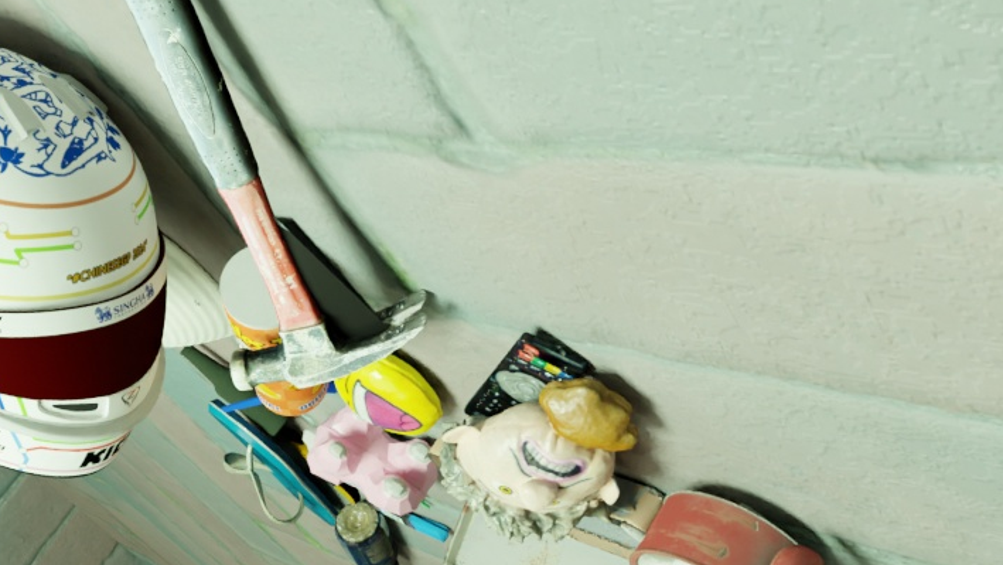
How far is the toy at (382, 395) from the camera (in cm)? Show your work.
Edge pixels: (361, 368), (426, 433)
True span across the line of sight ≈ 7.0 cm
Apparent span = √((426 - 361)² + (433 - 368)²) = 92 px
Focal length ≈ 1300 px
Depth = focal length × true span / apparent span = 1300 × 7.0 / 92 = 98.9 cm
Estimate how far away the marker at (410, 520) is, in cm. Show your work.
Edge pixels: (375, 508), (448, 538)
True span across the line of sight ≈ 8.2 cm
Apparent span = √((448 - 375)² + (538 - 508)²) = 79 px
Depth = focal length × true span / apparent span = 1300 × 8.2 / 79 = 134.9 cm
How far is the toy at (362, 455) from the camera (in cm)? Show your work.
Edge pixels: (307, 432), (425, 498)
True span across the line of sight ≈ 12.0 cm
Apparent span = √((425 - 307)² + (498 - 432)²) = 135 px
Depth = focal length × true span / apparent span = 1300 × 12.0 / 135 = 115.6 cm
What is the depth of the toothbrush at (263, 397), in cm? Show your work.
Edge pixels: (227, 401), (319, 406)
True span across the line of sight ≈ 8.3 cm
Apparent span = √((319 - 227)² + (406 - 401)²) = 92 px
Depth = focal length × true span / apparent span = 1300 × 8.3 / 92 = 117.3 cm
